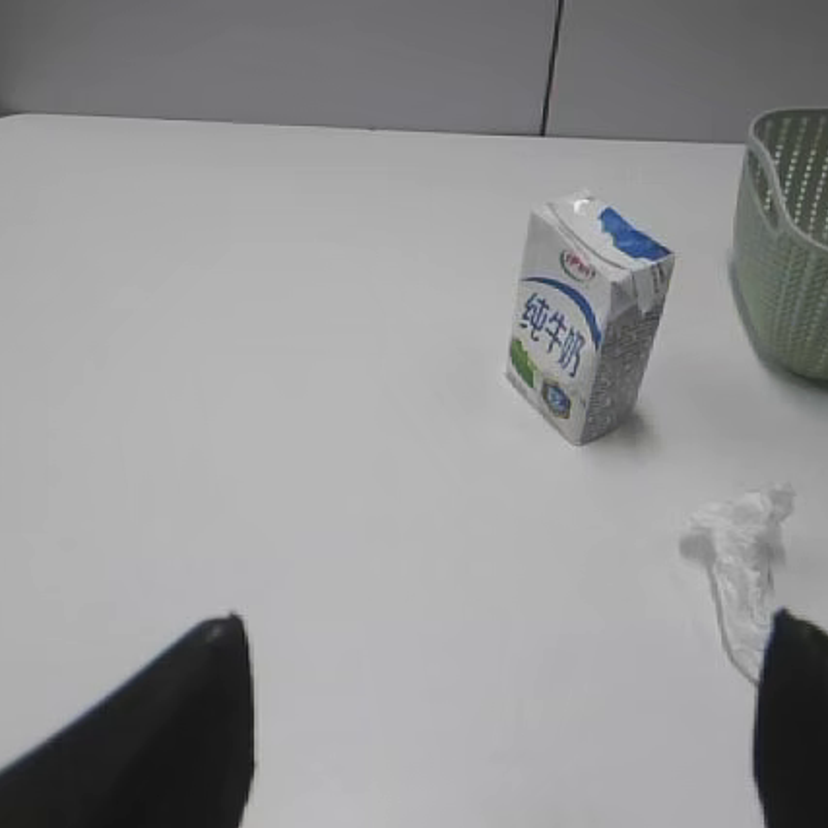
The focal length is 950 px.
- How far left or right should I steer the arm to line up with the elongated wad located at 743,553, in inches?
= right 4.5
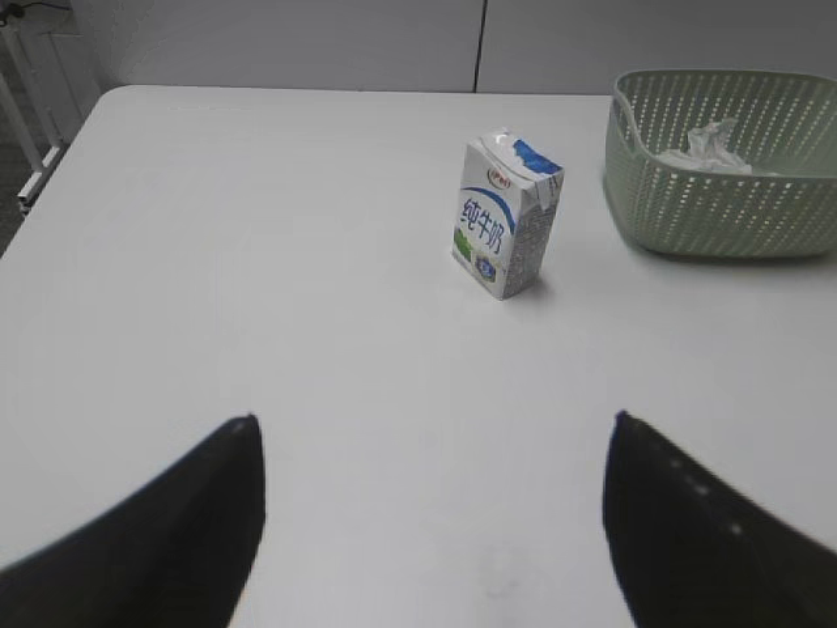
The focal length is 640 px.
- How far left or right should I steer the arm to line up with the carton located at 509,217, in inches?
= right 2.2
